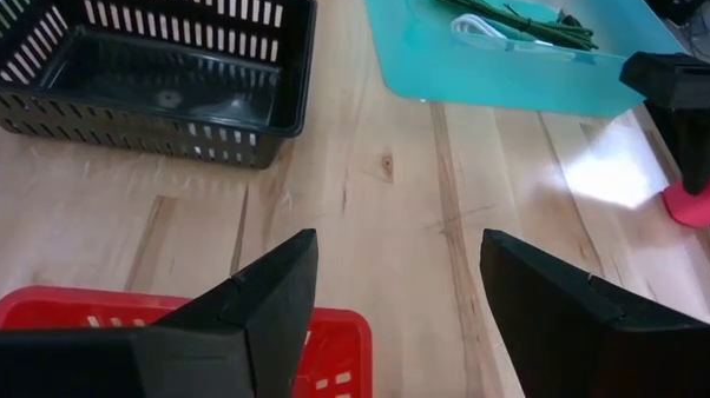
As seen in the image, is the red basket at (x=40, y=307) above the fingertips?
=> No.
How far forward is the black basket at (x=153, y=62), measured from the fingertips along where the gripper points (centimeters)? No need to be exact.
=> Around 16 cm to go.
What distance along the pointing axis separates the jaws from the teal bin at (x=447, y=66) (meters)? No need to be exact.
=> About 0.19 m, forward only.
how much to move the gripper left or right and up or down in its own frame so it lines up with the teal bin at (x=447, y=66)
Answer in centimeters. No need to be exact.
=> It's 4 cm right and 4 cm up in the gripper's frame.
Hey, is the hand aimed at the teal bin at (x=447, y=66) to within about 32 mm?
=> No.
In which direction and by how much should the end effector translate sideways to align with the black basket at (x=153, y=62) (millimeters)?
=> That's 148 mm left.
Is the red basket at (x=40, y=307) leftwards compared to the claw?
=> Yes.
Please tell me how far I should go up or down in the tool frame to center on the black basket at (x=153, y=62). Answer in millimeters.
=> Move 43 mm up.
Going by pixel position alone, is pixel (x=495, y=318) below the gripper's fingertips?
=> Yes.
